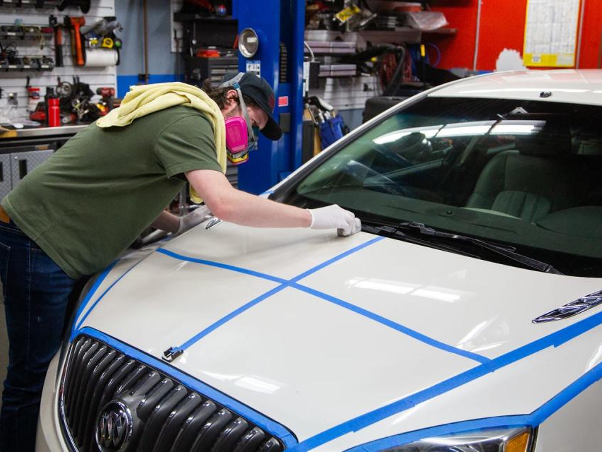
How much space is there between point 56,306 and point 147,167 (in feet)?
1.78

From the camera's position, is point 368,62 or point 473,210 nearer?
point 473,210

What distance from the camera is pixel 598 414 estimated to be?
4.37 feet

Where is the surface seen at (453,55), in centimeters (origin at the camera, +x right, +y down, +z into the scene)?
(192, -215, 815)

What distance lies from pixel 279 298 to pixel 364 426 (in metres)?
0.49

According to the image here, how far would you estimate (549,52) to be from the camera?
696cm

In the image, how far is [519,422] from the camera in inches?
47.8

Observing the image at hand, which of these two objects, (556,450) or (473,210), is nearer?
(556,450)

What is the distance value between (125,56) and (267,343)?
5.43m

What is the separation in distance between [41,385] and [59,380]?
0.33 metres

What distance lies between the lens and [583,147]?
2.10 m

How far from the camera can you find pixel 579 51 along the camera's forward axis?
6716 mm

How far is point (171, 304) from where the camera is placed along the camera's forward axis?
5.63ft

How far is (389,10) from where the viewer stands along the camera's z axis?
313 inches

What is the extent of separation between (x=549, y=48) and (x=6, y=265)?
6.43 metres

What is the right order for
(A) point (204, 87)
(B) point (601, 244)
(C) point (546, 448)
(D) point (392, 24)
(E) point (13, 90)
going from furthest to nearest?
(D) point (392, 24) > (E) point (13, 90) > (A) point (204, 87) > (B) point (601, 244) > (C) point (546, 448)

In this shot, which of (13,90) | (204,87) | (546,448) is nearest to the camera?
(546,448)

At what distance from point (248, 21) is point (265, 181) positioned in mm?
1172

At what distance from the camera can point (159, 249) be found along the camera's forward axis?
2.13 m

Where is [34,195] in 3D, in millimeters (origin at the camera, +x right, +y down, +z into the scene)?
(-812, -92, 1985)

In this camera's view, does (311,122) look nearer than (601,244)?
No

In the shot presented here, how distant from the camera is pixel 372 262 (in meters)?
1.80

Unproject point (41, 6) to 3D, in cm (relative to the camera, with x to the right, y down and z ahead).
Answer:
(-215, -182, 539)
